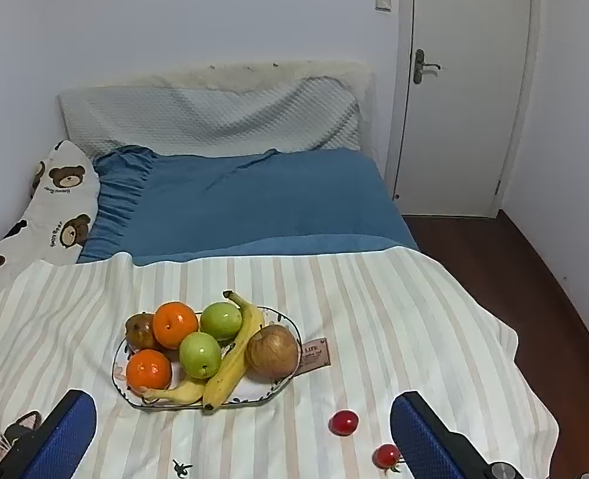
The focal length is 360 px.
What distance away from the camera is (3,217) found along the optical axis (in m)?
1.082

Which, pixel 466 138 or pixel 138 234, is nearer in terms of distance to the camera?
pixel 138 234

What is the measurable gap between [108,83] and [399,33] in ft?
4.779

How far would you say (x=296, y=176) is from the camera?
1.548 metres

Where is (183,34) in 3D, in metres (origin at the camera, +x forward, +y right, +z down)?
(1.469, -0.482, -0.998)

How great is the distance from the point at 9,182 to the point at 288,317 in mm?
1330

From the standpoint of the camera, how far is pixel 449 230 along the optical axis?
2115mm

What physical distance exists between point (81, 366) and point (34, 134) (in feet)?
4.601

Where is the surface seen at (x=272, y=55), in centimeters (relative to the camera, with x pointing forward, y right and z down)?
(159.1, -7.8, -89.5)

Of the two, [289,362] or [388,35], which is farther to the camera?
[388,35]

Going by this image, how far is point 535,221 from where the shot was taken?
6.248ft

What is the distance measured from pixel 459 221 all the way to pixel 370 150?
82.2 centimetres

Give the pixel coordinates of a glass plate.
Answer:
[128,396]

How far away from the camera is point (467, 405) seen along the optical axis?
37.2 cm

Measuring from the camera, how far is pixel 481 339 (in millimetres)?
434

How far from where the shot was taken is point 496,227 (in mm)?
2180

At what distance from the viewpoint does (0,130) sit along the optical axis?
104.3 cm
